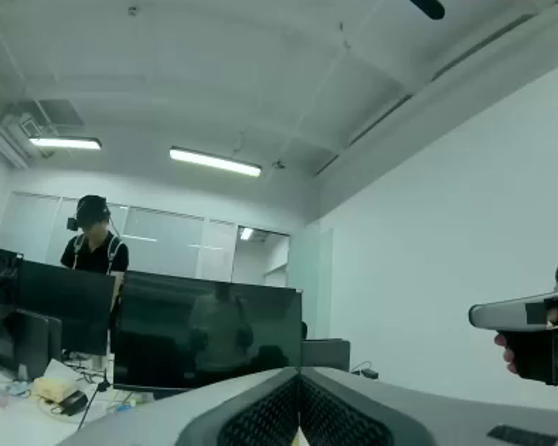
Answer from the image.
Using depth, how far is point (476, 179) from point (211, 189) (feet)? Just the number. 10.7
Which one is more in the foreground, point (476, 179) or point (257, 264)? point (476, 179)
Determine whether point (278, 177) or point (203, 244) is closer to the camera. point (203, 244)
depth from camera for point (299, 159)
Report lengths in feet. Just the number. 12.8
